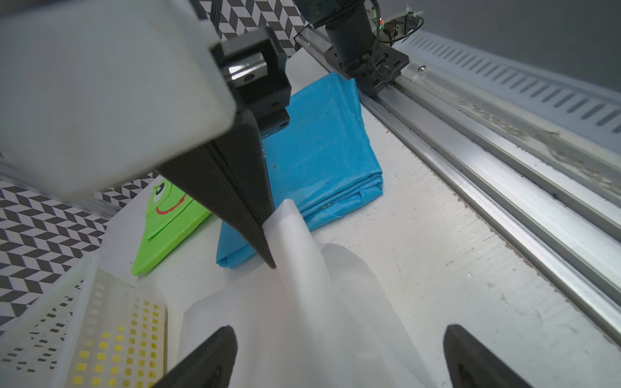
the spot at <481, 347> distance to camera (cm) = 7.5
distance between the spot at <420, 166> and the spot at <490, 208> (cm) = 6.6
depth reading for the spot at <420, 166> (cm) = 21.1
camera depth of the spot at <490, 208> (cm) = 17.0
